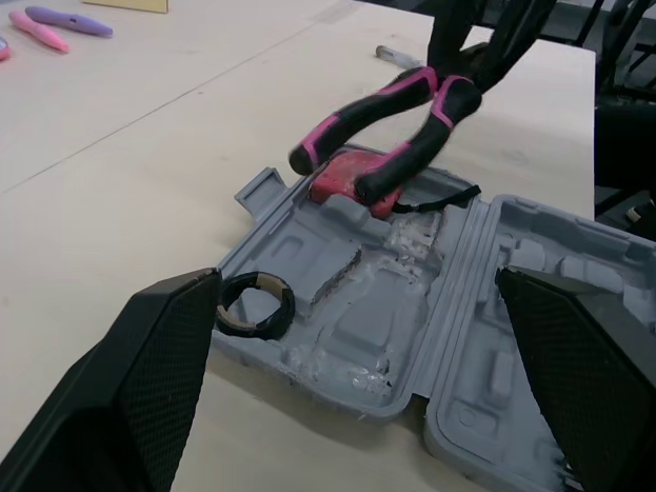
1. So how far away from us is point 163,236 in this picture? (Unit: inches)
Around 10.7 inches.
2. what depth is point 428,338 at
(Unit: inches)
Around 8.3 inches.
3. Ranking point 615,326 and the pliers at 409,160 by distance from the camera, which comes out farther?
The pliers at 409,160.
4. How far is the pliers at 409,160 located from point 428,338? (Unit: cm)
Around 9.2 centimeters.
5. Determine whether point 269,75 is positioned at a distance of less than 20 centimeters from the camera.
Nope.
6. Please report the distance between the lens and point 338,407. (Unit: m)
Around 0.180 meters.
